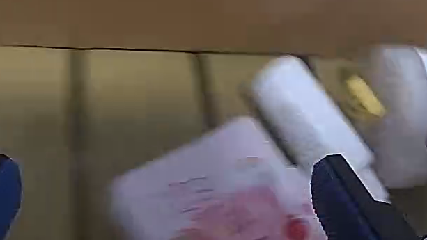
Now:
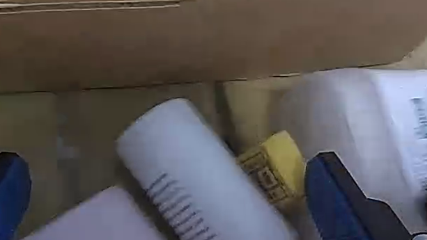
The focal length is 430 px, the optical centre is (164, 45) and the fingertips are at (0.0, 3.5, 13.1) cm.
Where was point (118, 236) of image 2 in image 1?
[252, 147]
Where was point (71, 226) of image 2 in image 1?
[222, 136]
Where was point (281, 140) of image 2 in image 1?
[360, 85]
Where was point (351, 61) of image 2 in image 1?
[404, 41]
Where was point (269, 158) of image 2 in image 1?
[353, 99]
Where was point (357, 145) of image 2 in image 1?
[410, 96]
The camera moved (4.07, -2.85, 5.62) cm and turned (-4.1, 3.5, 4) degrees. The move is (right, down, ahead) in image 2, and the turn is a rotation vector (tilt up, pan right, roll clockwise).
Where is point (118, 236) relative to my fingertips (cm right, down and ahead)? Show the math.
In image 1: (252, 147)
Lens distortion: too large to triangulate
Estimated depth ≈ 11.4 cm
Right of the camera ≈ -1.3 cm
Down from the camera ≈ 5.5 cm
Offset = (right, down, depth) - fingertips = (-1.3, 5.5, 11.4) - (0.0, 3.5, 13.1) = (-1.3, 2.0, -1.7) cm
Between the fingers? maybe
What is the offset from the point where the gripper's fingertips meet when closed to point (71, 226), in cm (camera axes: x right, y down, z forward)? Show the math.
In image 1: (222, 136)
Lens distortion: large, but it mostly cancels out here
With the camera's turn undone = (222, 136) rotated by (4.1, -3.5, -4) degrees = (200, 101)
Parallax in x = 200 - 71 = 129 px
Pixels from centre = 200 - 164 = 36 px
Depth = (focal length * move right - pixels from centre * move ahead) / parallax = (430 * 4.07 - 36 * 5.62) / 129 = (1750.1 - 202.32) / 129 = 1547.78 / 129 = 12.0 cm
Right of the camera ≈ -2.8 cm
Down from the camera ≈ 5.5 cm
Offset = (right, down, depth) - fingertips = (-2.8, 5.5, 12.0) - (0.0, 3.5, 13.1) = (-2.8, 2.0, -1.1) cm
Between the fingers? maybe
